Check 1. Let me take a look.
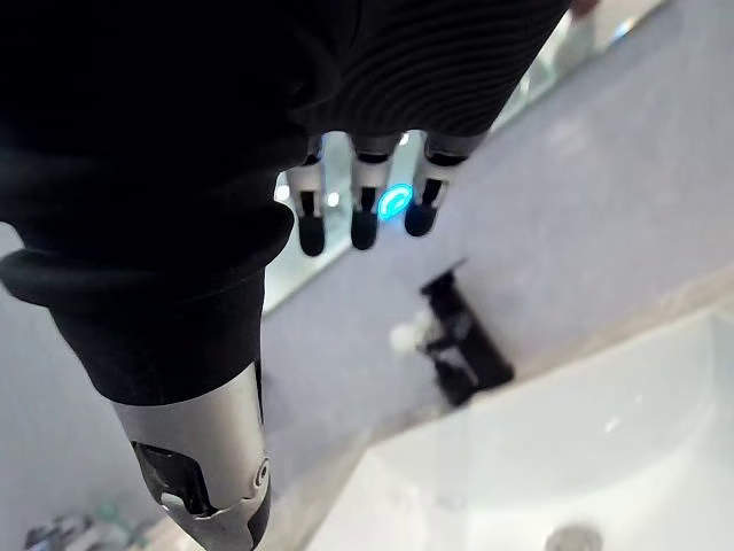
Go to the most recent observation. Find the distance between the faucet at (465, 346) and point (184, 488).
50.7 centimetres
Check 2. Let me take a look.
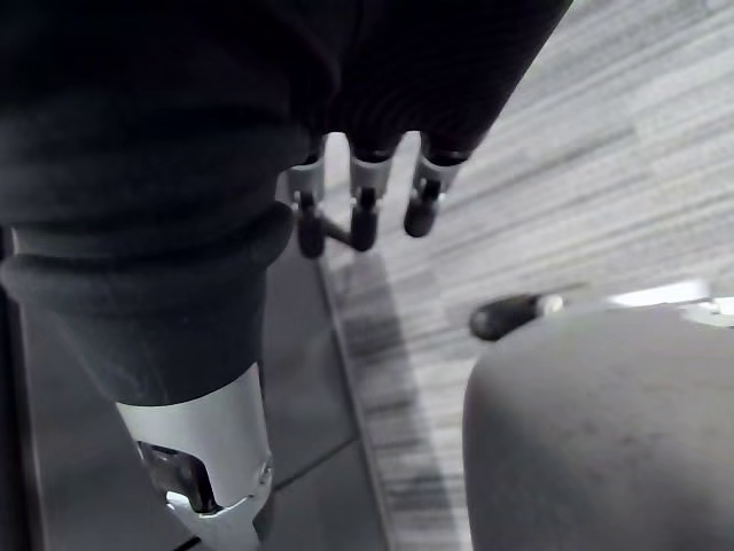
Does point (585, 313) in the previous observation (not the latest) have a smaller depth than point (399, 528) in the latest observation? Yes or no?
yes
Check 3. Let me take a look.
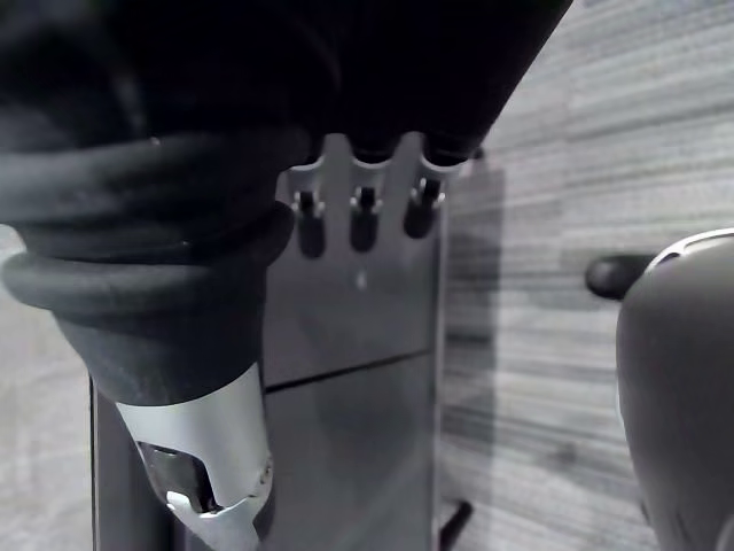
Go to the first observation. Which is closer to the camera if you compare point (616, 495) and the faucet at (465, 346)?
point (616, 495)
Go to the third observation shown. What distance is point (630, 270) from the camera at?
50.8 centimetres
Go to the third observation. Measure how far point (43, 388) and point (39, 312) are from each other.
3.5 centimetres
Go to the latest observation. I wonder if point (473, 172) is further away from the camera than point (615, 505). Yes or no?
yes
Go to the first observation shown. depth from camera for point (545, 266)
52.0 centimetres
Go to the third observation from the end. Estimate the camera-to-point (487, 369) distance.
52.2 centimetres
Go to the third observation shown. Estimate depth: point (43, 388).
16.1 centimetres
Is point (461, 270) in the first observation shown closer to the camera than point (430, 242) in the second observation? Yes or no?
yes
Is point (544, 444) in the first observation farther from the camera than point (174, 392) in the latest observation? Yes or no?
yes
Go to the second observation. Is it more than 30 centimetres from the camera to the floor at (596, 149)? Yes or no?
yes
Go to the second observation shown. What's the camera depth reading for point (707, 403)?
10.8 centimetres
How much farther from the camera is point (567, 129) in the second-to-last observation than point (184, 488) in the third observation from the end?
47.0 centimetres
